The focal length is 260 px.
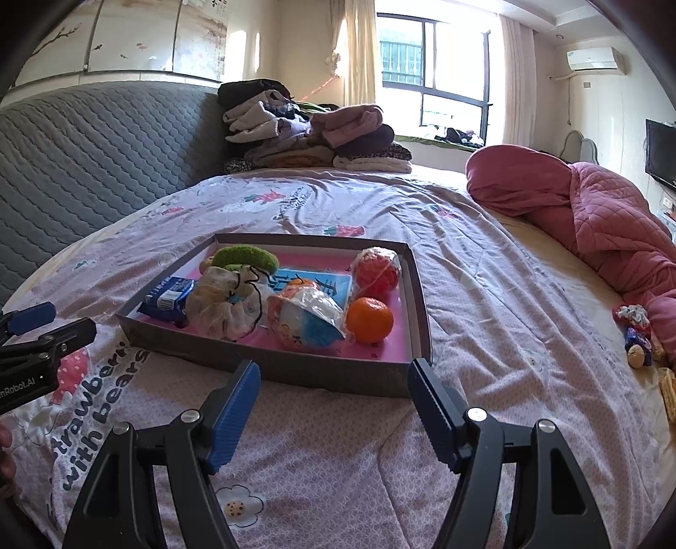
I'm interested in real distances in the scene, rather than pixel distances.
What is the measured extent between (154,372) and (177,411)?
0.176 ft

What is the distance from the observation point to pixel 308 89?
206.8 centimetres

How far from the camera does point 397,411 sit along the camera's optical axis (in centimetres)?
16.6

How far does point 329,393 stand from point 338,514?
0.294 feet

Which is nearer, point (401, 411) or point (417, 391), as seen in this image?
point (417, 391)

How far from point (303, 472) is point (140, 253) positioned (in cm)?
47.0

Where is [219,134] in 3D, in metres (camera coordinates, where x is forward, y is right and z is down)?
(1.112, -0.630, -0.875)

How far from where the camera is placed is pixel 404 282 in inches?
11.89

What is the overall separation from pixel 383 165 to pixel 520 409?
3.896 ft

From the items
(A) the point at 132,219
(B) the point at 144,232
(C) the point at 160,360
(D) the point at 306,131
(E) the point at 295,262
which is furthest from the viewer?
(D) the point at 306,131

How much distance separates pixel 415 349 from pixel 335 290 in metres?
0.12

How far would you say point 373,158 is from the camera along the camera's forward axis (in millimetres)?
1103

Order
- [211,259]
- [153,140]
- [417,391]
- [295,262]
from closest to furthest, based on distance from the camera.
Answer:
[417,391] < [211,259] < [295,262] < [153,140]

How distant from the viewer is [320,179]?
31.71 inches

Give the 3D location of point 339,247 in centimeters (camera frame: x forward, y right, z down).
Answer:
(36.4, 0.5, -6.8)

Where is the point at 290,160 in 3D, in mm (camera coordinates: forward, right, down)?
(1176, -227, -687)

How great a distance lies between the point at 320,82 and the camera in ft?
6.60

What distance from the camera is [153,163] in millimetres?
738

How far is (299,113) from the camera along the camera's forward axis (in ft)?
4.25

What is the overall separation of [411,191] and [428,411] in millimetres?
725

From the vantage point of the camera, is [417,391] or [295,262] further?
[295,262]

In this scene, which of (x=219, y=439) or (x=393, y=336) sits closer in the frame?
(x=219, y=439)

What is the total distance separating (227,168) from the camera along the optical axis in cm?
118.4
